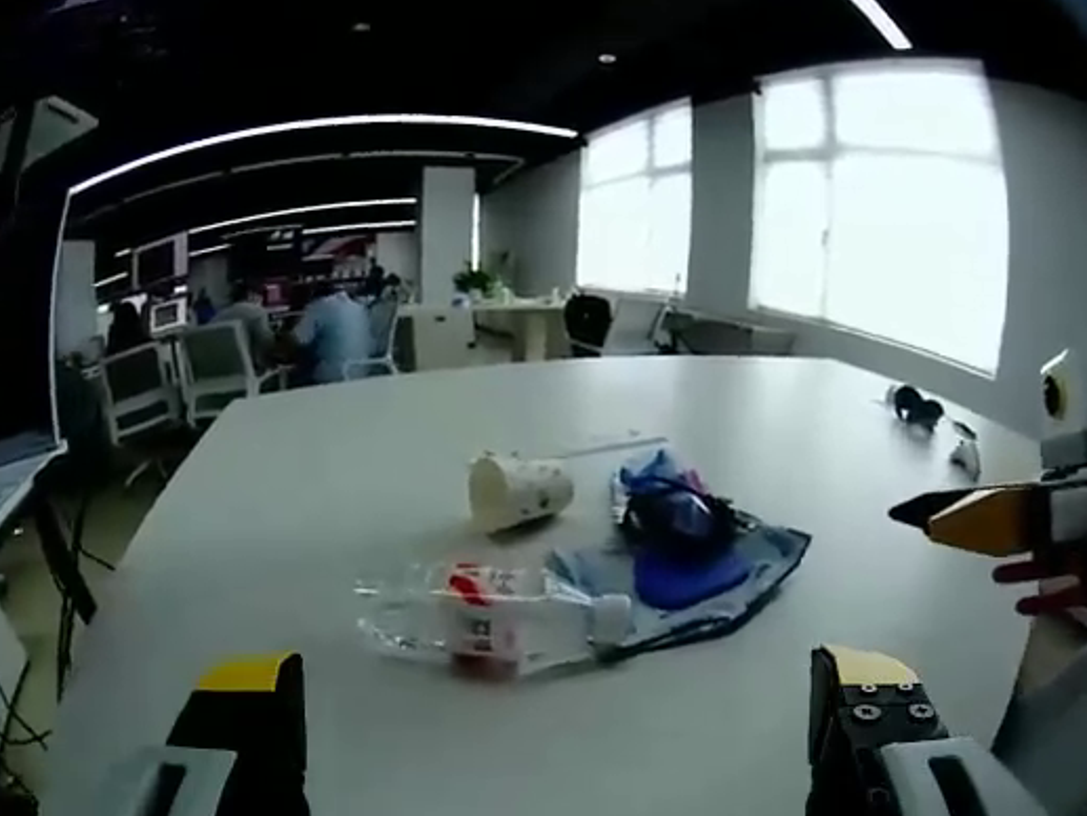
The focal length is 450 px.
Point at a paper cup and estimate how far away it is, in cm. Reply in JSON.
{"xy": [514, 488], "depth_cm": 37.8}
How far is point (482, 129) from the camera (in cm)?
398.7
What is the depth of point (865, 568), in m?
0.348
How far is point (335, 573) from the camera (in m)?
0.343
